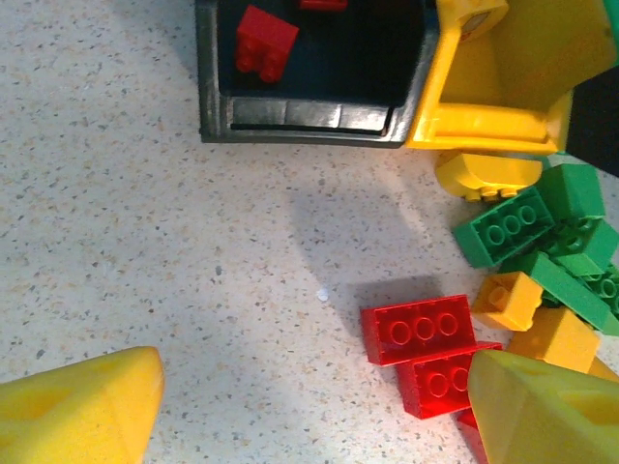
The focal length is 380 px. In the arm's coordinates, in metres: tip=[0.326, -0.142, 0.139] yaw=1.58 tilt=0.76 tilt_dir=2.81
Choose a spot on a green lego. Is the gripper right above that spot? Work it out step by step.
Green lego: at (506, 229)
Where the gripper would land: (247, 342)
Error right in the image: about 0.163 m
Error up in the image: about 0.072 m
Image right, in the arm's axes = (cos(yaw), sin(yaw)) = (cos(1.58), sin(1.58)) = (-0.009, 1.000)
Image up, in the arm's axes = (-sin(yaw), cos(yaw)) = (-1.000, -0.009)
Move = error right * image right + error up * image up = 0.163 * (-0.009, 1.000) + 0.072 * (-1.000, -0.009) = (-0.073, 0.162) m
New position = tip + move = (0.326, -0.142) + (-0.073, 0.162) = (0.253, 0.020) m
Distance to move = sqrt((-0.073)^2 + 0.162^2) = 0.178 m
Lined up (within 0.02 m)? 0.178 >= 0.02, so no
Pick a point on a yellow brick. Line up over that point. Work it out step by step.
Yellow brick: at (508, 300)
Where the gripper would land: (247, 342)
Error right in the image: about 0.152 m
Error up in the image: about 0.025 m
Image right, in the arm's axes = (cos(yaw), sin(yaw)) = (cos(1.58), sin(1.58)) = (-0.009, 1.000)
Image up, in the arm's axes = (-sin(yaw), cos(yaw)) = (-1.000, -0.009)
Move = error right * image right + error up * image up = 0.152 * (-0.009, 1.000) + 0.025 * (-1.000, -0.009) = (-0.026, 0.152) m
New position = tip + move = (0.326, -0.142) + (-0.026, 0.152) = (0.300, 0.010) m
Distance to move = sqrt((-0.026)^2 + 0.152^2) = 0.154 m
Lined up before moving (within 0.02 m)? 0.154 >= 0.02, so no
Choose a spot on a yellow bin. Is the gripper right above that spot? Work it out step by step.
Yellow bin: at (510, 62)
Where the gripper would land: (247, 342)
Error right in the image: about 0.189 m
Error up in the image: about 0.206 m
Image right, in the arm's axes = (cos(yaw), sin(yaw)) = (cos(1.58), sin(1.58)) = (-0.009, 1.000)
Image up, in the arm's axes = (-sin(yaw), cos(yaw)) = (-1.000, -0.009)
Move = error right * image right + error up * image up = 0.189 * (-0.009, 1.000) + 0.206 * (-1.000, -0.009) = (-0.208, 0.187) m
New position = tip + move = (0.326, -0.142) + (-0.208, 0.187) = (0.118, 0.045) m
Distance to move = sqrt((-0.208)^2 + 0.187^2) = 0.280 m
Lined up (within 0.02 m)? 0.280 >= 0.02, so no
